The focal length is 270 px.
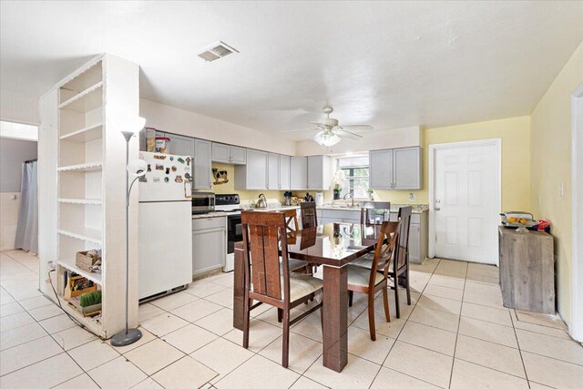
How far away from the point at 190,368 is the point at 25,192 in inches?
230

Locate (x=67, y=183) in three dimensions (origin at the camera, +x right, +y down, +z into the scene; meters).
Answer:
(-2.53, -0.12, 3.03)

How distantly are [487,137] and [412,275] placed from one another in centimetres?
262

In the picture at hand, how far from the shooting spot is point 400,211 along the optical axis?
9.09 feet

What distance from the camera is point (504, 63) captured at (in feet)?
8.02

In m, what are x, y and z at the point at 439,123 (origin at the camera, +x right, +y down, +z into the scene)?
(2.50, -1.20, 4.52)

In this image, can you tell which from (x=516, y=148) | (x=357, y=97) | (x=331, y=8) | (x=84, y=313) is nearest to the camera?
(x=331, y=8)

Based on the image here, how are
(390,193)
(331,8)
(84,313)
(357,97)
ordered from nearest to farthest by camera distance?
(331,8) → (84,313) → (357,97) → (390,193)

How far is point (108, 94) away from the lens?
229 cm

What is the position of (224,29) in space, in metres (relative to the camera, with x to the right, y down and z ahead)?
(-0.49, -1.20, 1.94)

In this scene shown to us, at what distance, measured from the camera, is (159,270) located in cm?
303

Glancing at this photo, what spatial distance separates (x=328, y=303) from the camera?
6.24 ft

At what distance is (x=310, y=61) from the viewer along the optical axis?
2.42 m

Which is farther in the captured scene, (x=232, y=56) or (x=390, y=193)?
(x=390, y=193)

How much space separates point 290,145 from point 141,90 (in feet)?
11.2

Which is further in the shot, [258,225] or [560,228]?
[560,228]

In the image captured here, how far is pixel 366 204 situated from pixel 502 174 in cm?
228

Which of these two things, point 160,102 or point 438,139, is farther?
point 438,139

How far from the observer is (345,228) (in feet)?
11.0

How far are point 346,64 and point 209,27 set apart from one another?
4.01ft

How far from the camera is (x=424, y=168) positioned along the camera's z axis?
4.92 m

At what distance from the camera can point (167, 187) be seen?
3.07 meters

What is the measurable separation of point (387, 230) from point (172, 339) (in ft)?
6.66
